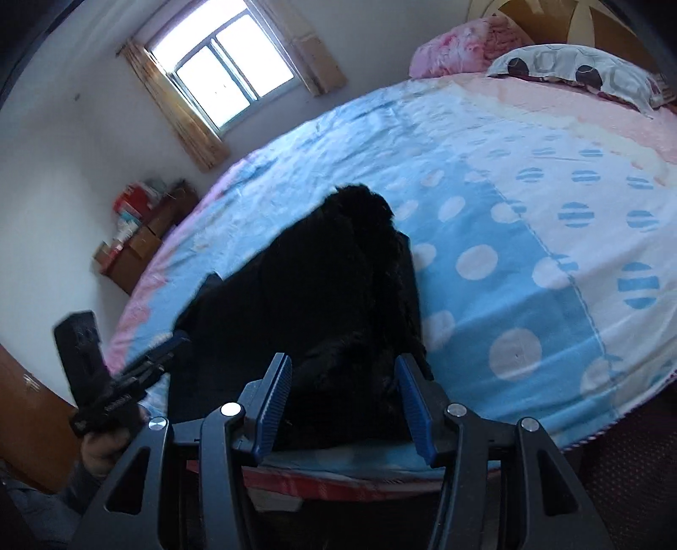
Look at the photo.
Query: Please compute the straight-line distance between point [244, 459] and the pants at [322, 279]. Give it in mm.
Result: ~123 mm.
Query: What's the straight distance from point [561, 319] over to point [248, 429] in mm?
Result: ~154 mm.
Query: Say the depth of the pants at [322, 279]. Give it in mm.
Result: ~170 mm.
Query: distance camera point [561, 319]
Give it in mm.
Result: ~102 mm.
Query: depth from camera for point [162, 206]
Give it in mm.
Result: ~1906 mm.
Query: What's the spatial distance between point [162, 206] and point [420, 128] in mm?
Result: ~2394 mm.
